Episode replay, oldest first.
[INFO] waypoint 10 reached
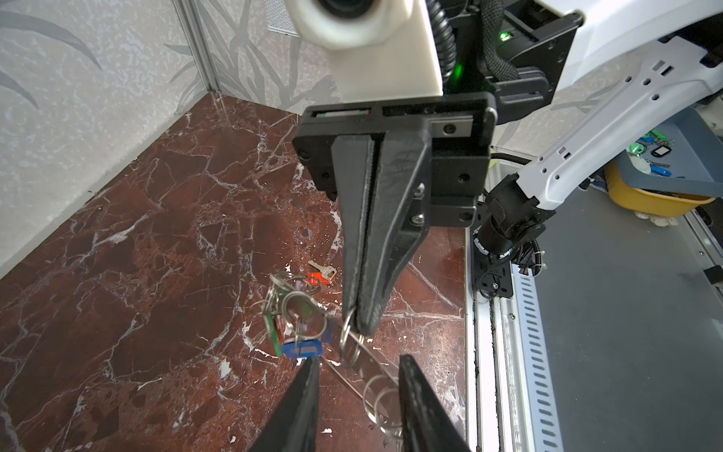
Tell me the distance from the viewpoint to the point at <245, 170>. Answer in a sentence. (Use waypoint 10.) That's 55.2 centimeters.
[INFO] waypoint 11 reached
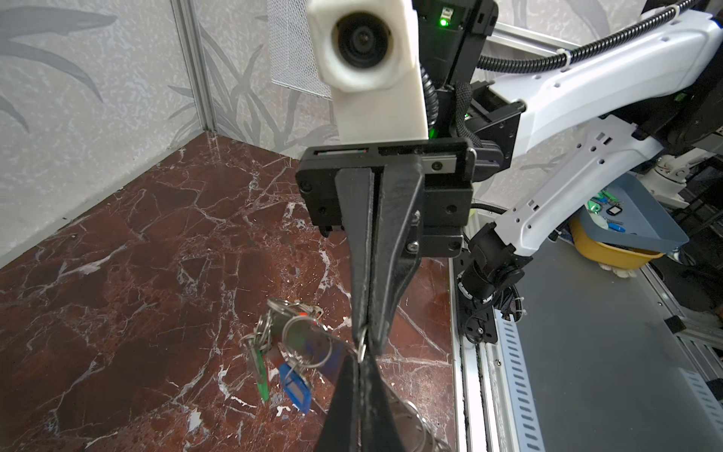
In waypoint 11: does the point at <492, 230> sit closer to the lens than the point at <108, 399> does No
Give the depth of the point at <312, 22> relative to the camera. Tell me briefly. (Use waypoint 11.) 8.9 centimeters, roughly.
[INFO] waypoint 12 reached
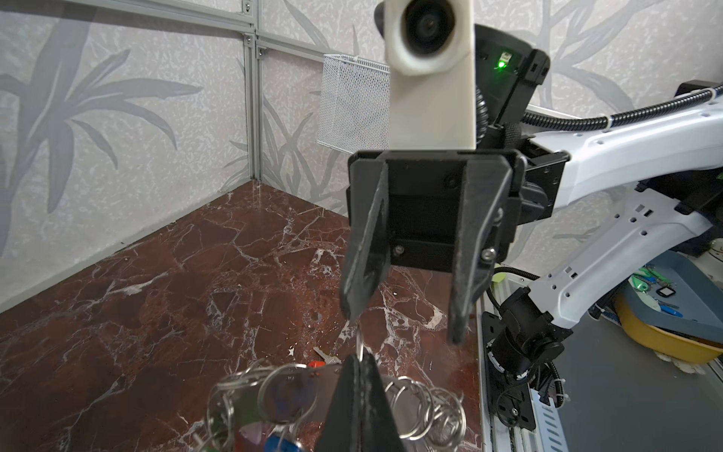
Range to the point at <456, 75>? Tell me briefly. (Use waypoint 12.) 11.8 centimeters, roughly.
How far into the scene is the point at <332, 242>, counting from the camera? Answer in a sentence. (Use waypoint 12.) I'd say 64.8 centimeters.
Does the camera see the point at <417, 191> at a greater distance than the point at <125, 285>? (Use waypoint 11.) No
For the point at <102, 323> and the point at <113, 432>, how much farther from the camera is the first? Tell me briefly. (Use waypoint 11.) About 6.9 centimeters.
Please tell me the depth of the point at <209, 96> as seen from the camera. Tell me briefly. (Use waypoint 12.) 62.2 centimeters.
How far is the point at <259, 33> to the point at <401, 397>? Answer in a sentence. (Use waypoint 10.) That's roughly 77.3 centimeters.
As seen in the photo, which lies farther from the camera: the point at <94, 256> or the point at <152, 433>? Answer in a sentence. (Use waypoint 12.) It's the point at <94, 256>.
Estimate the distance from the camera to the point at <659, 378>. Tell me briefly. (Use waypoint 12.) Around 52.3 centimeters.
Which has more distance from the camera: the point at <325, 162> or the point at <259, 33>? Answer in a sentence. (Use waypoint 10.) The point at <259, 33> is further.
